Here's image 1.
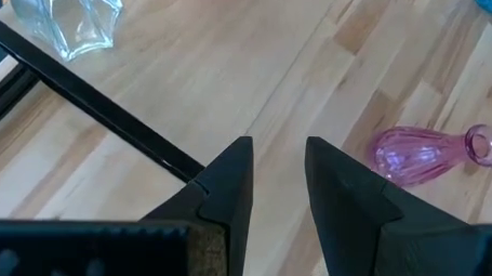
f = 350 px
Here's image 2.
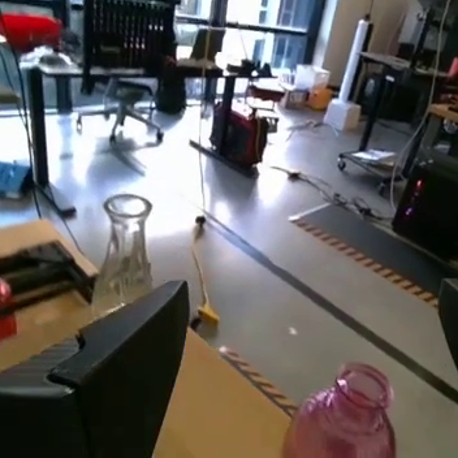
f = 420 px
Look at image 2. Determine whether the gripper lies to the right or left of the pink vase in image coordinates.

left

